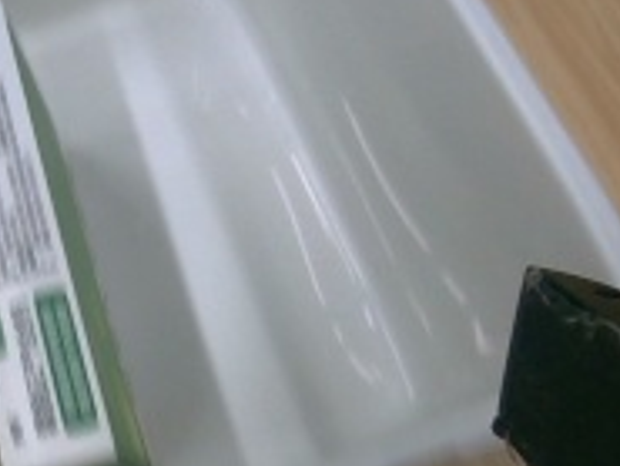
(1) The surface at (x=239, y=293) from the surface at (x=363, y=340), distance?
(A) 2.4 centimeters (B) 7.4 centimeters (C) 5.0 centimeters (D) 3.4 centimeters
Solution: (C)
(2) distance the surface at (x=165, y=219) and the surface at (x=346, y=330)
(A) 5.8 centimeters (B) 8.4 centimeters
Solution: (B)
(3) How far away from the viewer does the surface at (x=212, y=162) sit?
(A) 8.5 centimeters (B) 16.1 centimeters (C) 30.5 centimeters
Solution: (C)
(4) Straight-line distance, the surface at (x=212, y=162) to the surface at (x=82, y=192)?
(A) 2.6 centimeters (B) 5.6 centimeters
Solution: (B)
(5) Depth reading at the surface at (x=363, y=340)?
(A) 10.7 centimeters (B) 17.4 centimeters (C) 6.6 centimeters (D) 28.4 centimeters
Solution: (D)
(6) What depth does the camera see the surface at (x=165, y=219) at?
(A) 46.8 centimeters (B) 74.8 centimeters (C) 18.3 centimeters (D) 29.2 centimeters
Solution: (D)
